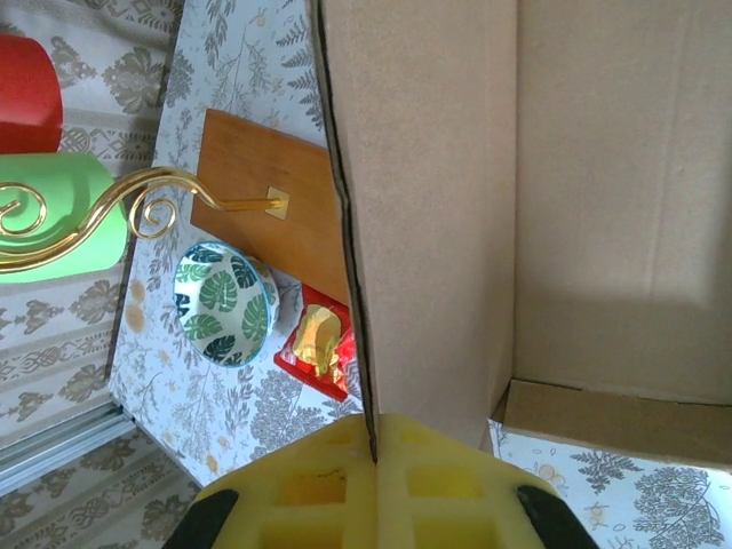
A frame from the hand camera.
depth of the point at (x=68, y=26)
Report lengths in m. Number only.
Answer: 0.39
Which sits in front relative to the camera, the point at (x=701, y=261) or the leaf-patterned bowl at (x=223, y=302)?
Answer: point at (x=701, y=261)
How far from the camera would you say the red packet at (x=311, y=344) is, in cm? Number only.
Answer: 41
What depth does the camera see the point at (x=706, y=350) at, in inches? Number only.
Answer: 11
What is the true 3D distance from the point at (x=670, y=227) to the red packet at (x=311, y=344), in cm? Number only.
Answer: 29
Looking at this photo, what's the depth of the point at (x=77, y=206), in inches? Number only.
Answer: 10
